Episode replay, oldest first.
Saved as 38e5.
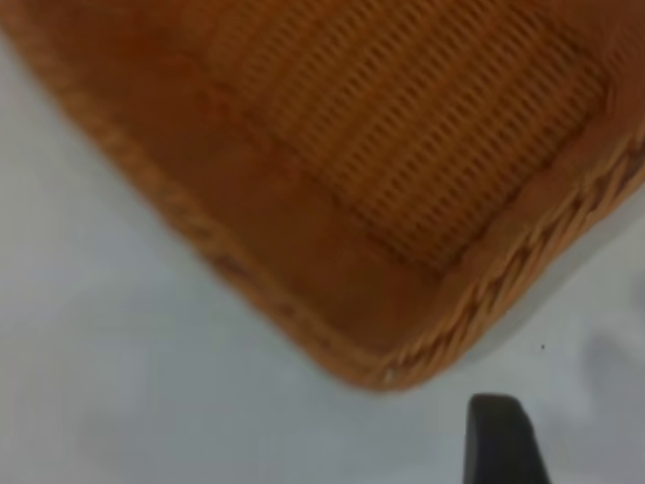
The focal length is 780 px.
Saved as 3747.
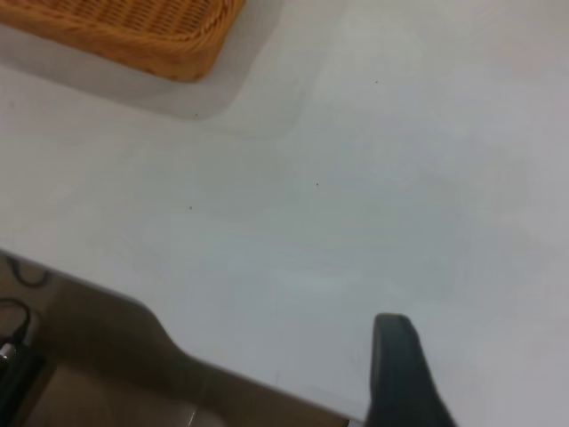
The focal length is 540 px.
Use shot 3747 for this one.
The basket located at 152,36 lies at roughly 40.1 centimeters from the camera.
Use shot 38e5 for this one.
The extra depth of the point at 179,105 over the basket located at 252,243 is 6.8 centimeters.
